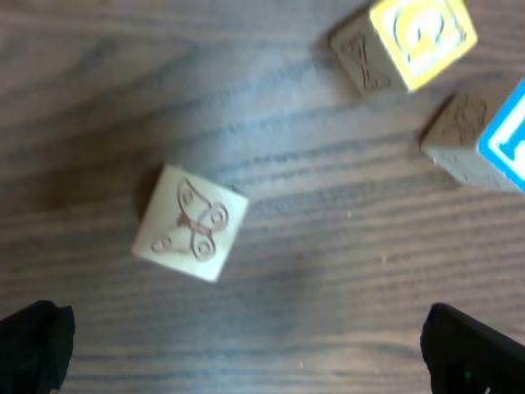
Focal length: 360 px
To grab the tan block at x=191, y=222 from the side while staying clear of the yellow block at x=418, y=39, approach from its right or left side, camera's view? left
Ranking the objects by how close they appear to the image's bottom edge, closest first, does the tan block at x=191, y=222 rank above the yellow block at x=418, y=39? yes
With the photo rotated by two full turns, is the tan block at x=191, y=222 to the left or right of the yellow block at x=418, y=39? left
